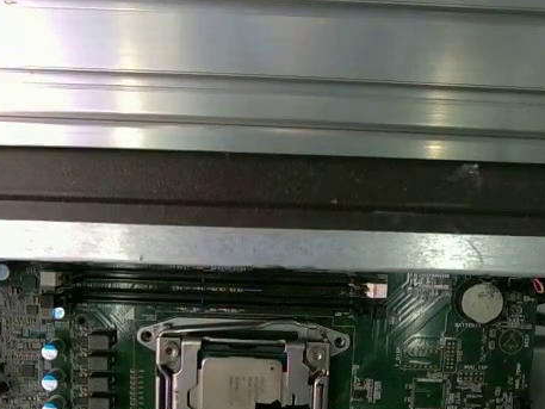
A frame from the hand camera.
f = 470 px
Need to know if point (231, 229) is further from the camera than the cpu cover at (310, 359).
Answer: no
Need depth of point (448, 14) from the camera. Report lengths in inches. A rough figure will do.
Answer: 10 in
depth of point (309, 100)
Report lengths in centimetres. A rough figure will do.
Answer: 25 cm
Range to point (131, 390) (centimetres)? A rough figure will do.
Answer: 22 cm
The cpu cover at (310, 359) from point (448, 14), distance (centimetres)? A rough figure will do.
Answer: 19 cm
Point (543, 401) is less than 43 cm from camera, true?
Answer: yes
